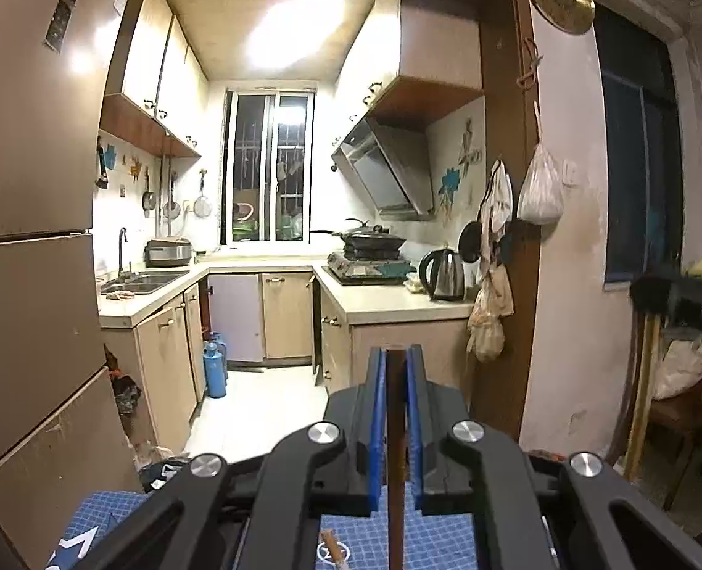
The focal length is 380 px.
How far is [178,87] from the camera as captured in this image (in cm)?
195.6

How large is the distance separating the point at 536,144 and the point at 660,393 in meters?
1.184

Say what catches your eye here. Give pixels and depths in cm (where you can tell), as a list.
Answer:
- blue checked cloth [432, 551]: 37.8 cm
- dark brown chopstick [395, 508]

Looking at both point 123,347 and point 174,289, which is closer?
point 123,347

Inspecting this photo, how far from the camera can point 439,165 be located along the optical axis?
1.862m

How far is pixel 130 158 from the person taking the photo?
7.150ft

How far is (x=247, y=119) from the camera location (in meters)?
3.003

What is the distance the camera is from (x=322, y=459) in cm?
7.5

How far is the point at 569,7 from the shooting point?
39.12 inches

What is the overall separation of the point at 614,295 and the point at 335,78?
105.31 inches

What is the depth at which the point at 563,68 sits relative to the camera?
104.9 centimetres

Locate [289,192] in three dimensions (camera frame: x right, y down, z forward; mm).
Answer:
(-546, -796, 3220)

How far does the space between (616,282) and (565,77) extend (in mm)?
833

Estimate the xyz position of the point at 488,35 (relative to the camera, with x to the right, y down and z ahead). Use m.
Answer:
(0.516, -0.989, 1.189)

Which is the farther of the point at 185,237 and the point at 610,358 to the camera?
the point at 185,237

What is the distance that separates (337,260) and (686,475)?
7.293 feet

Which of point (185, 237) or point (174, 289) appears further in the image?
point (185, 237)

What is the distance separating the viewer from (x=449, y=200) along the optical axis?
1756 mm
